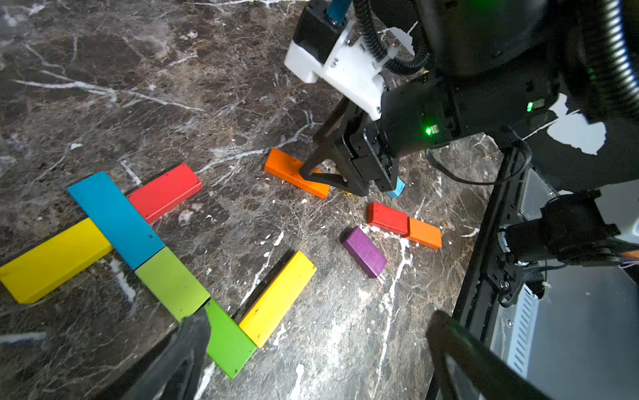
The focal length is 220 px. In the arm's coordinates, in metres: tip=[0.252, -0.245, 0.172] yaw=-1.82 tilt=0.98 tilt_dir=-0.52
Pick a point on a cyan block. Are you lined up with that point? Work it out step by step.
Cyan block: pixel (114, 222)
Going straight down, the gripper lands at: (259, 316)
Gap right in the picture ≈ -0.136 m
Gap up in the picture ≈ 0.071 m
Picture right, in the arm's axes = (cos(yaw), sin(yaw)) = (cos(-1.82), sin(-1.82)) = (-0.247, -0.969)
Picture up, in the arm's axes = (-sin(yaw), cos(yaw)) = (0.969, -0.247)
Move = gap right * picture right + gap up * picture up = -0.136 * (-0.247, -0.969) + 0.071 * (0.969, -0.247) = (0.102, 0.114) m
Target = tip + move = (0.252, -0.245) + (0.102, 0.114) = (0.354, -0.131) m
Length of the move = sqrt(0.102^2 + 0.114^2) = 0.153 m
Lined up (within 0.02 m)? 0.153 >= 0.02, so no
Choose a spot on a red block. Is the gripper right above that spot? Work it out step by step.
Red block: pixel (163, 192)
Going straight down, the gripper lands at: (259, 316)
Gap right in the picture ≈ -0.106 m
Gap up in the picture ≈ 0.104 m
Picture right, in the arm's axes = (cos(yaw), sin(yaw)) = (cos(-1.82), sin(-1.82)) = (-0.247, -0.969)
Picture up, in the arm's axes = (-sin(yaw), cos(yaw)) = (0.969, -0.247)
Move = gap right * picture right + gap up * picture up = -0.106 * (-0.247, -0.969) + 0.104 * (0.969, -0.247) = (0.127, 0.077) m
Target = tip + move = (0.252, -0.245) + (0.127, 0.077) = (0.379, -0.168) m
Length of the move = sqrt(0.127^2 + 0.077^2) = 0.149 m
Lined up (within 0.02 m)? 0.149 >= 0.02, so no
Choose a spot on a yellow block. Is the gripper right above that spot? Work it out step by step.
Yellow block: pixel (52, 263)
Going straight down, the gripper lands at: (259, 316)
Gap right in the picture ≈ -0.165 m
Gap up in the picture ≈ 0.035 m
Picture right, in the arm's axes = (cos(yaw), sin(yaw)) = (cos(-1.82), sin(-1.82)) = (-0.247, -0.969)
Picture up, in the arm's axes = (-sin(yaw), cos(yaw)) = (0.969, -0.247)
Move = gap right * picture right + gap up * picture up = -0.165 * (-0.247, -0.969) + 0.035 * (0.969, -0.247) = (0.075, 0.151) m
Target = tip + move = (0.252, -0.245) + (0.075, 0.151) = (0.327, -0.094) m
Length of the move = sqrt(0.075^2 + 0.151^2) = 0.169 m
Lined up (within 0.02 m)? 0.169 >= 0.02, so no
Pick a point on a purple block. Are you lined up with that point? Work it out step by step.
Purple block: pixel (364, 251)
Going straight down, the gripper lands at: (259, 316)
Gap right in the picture ≈ 0.126 m
Gap up in the picture ≈ 0.068 m
Picture right, in the arm's axes = (cos(yaw), sin(yaw)) = (cos(-1.82), sin(-1.82)) = (-0.247, -0.969)
Picture up, in the arm's axes = (-sin(yaw), cos(yaw)) = (0.969, -0.247)
Move = gap right * picture right + gap up * picture up = 0.126 * (-0.247, -0.969) + 0.068 * (0.969, -0.247) = (0.035, -0.139) m
Target = tip + move = (0.252, -0.245) + (0.035, -0.139) = (0.287, -0.384) m
Length of the move = sqrt(0.035^2 + (-0.139)^2) = 0.143 m
Lined up (within 0.02 m)? 0.143 >= 0.02, so no
